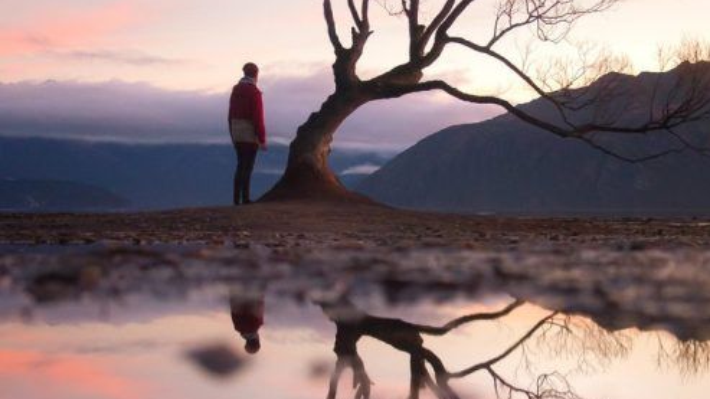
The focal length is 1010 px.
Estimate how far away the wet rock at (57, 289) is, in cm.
560.2
